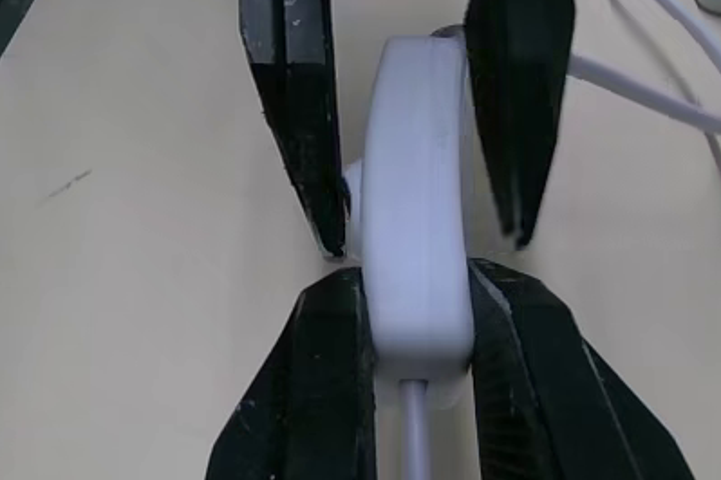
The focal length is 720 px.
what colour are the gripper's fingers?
black
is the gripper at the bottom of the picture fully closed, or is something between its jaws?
something's between its jaws
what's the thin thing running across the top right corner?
a pale cable
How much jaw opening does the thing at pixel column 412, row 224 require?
roughly 1.3 cm
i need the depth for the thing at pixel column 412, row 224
Its depth is about 9.0 cm.
